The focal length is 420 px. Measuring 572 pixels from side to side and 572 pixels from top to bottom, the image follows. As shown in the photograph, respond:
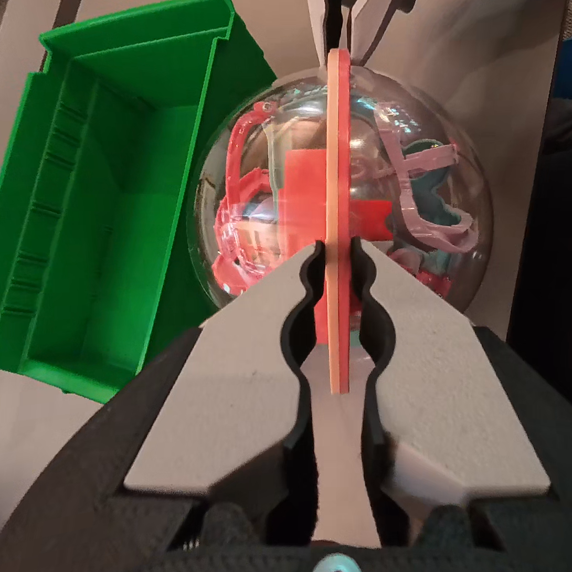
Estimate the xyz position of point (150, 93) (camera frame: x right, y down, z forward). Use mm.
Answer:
(-124, -185, 432)

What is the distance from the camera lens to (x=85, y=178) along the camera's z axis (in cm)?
43.3

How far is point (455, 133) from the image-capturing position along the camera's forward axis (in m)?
0.172

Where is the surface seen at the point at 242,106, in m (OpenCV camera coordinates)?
(-0.016, -0.078, 0.190)

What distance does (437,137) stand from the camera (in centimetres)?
16.7

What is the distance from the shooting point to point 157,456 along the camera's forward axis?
0.232 ft

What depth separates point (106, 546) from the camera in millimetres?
60

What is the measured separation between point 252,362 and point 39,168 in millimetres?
395

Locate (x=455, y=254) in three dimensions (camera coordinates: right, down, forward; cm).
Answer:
(6.9, -1.3, 16.0)

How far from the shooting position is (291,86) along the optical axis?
0.184 meters

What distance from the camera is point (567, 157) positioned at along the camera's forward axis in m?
0.329

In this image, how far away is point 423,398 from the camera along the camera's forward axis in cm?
7.4

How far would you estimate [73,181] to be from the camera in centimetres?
42.3
